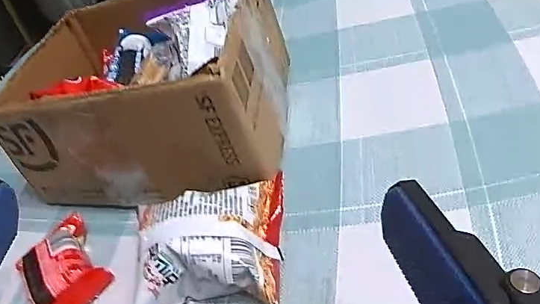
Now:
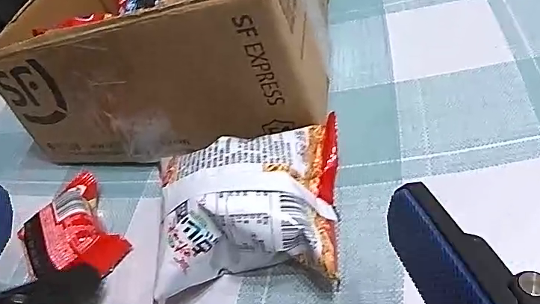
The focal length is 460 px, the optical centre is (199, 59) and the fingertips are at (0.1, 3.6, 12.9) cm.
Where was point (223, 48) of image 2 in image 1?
[188, 120]
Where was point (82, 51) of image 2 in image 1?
[73, 115]
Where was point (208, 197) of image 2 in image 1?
[174, 240]
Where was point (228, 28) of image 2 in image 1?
[192, 105]
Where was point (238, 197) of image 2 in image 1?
[198, 241]
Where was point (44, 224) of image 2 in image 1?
[40, 257]
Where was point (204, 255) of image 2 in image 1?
[171, 285]
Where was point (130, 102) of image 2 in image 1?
[112, 157]
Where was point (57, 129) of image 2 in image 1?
[49, 175]
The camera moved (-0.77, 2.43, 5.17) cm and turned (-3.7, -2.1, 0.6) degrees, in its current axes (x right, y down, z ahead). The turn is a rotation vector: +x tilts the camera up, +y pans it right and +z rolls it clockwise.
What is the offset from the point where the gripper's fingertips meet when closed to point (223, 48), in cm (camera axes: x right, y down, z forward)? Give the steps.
Match in image 1: (188, 120)
Lens distortion: small
Without the rotation = (188, 120) rotated by (3.7, 2.1, -0.6) degrees = (205, 90)
Parallax in y = 90 - 48 = 42 px
Pixels from centre = 90 - 59 = 31 px
Depth = (focal length × move down - pixels from centre × move ahead) / parallax = (460 × 2.43 - 31 × 5.17) / 42 = (1117.8 - 160.27) / 42 = 957.53 / 42 = 22.8 cm
Right of the camera = (x - centre x) × depth / focal length = (223 - 199) × 22.8 / 460 = 1.2 cm
Down from the camera = (y - centre y) × depth / focal length = (48 - 59) × 22.8 / 460 = -0.5 cm
Offset = (right, down, depth) - fingertips = (1.2, -0.5, 22.8) - (0.1, 3.6, 12.9) = (1.1, -4.1, 9.9) cm
Between the fingers? no
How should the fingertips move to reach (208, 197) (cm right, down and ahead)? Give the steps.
Match in image 1: (174, 240)
Lens distortion: too large to triangulate
Estimated depth ≈ 19.3 cm
Right of the camera ≈ 0.4 cm
Down from the camera ≈ 6.0 cm
Offset = (right, down, depth) - fingertips = (0.4, 6.0, 19.3) - (0.1, 3.6, 12.9) = (0.3, 2.4, 6.4) cm
Between the fingers? no
